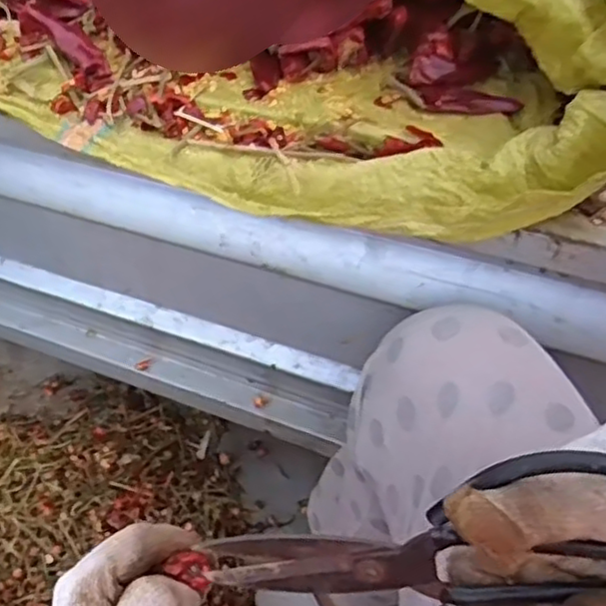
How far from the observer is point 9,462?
31.70 inches

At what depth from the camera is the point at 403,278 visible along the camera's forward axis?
53.5 centimetres

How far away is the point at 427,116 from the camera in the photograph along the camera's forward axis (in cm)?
52.2

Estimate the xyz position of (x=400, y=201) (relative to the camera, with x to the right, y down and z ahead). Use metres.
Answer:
(0.057, -0.065, 0.468)

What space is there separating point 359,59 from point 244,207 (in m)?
0.153

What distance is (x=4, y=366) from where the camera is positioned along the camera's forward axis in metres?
0.963

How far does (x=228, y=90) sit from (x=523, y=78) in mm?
211

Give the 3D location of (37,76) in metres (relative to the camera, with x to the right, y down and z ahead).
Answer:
(-0.221, -0.188, 0.530)

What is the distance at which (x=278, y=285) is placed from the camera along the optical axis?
569 millimetres

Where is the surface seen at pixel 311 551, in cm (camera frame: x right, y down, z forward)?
(0.1, 11.1, 30.4)

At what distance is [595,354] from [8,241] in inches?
20.25

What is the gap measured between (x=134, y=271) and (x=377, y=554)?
0.380m

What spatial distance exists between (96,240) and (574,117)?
37.5cm

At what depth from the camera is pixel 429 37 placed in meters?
0.536

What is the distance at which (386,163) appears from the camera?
47.4 centimetres

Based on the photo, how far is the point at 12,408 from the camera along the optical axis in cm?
89.6

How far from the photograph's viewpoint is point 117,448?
847 millimetres
